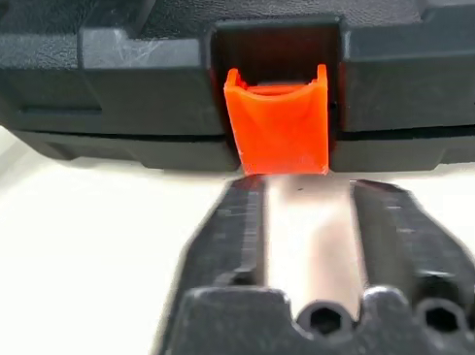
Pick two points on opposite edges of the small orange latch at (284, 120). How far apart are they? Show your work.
Actual size: about 2.5 cm
Edge pixels: (230, 122), (328, 119)
Apparent size = sqrt((328 - 230)^2 + (122 - 119)^2) = 98 px
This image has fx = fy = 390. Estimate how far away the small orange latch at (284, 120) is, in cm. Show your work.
Distance = focal length * actual size / apparent size = 390 * 2.5 / 98 = 9.9 cm
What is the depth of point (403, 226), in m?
0.074
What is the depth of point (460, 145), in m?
0.118
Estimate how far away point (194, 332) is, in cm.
5.5
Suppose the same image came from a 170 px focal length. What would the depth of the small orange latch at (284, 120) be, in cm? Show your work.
Distance = focal length * actual size / apparent size = 170 * 2.5 / 98 = 4.3 cm
